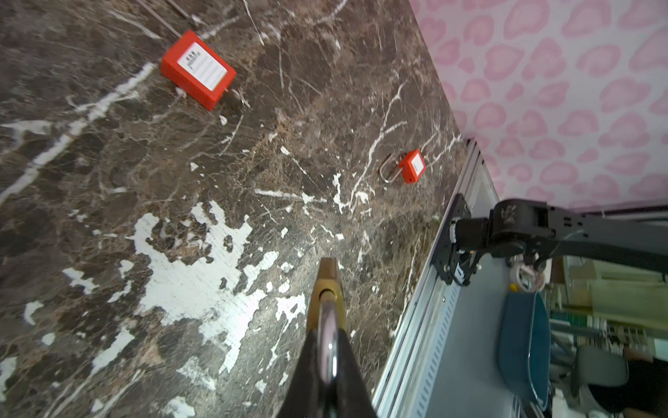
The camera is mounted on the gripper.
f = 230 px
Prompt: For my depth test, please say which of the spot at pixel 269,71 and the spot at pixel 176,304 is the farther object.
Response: The spot at pixel 269,71

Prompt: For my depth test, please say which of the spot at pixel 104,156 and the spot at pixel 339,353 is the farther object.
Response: The spot at pixel 104,156

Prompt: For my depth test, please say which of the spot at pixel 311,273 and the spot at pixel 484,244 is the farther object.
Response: The spot at pixel 484,244

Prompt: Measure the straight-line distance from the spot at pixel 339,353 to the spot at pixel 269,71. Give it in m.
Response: 0.275 metres

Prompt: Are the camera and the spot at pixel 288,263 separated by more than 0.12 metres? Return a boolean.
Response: True

